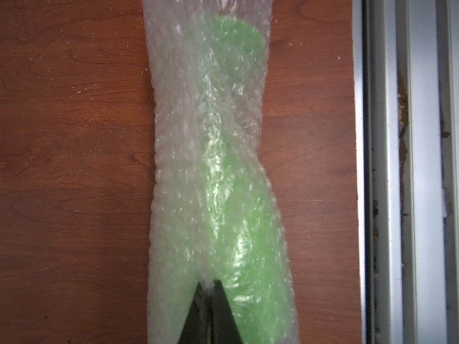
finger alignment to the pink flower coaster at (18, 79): not in view
metal rail visible: yes
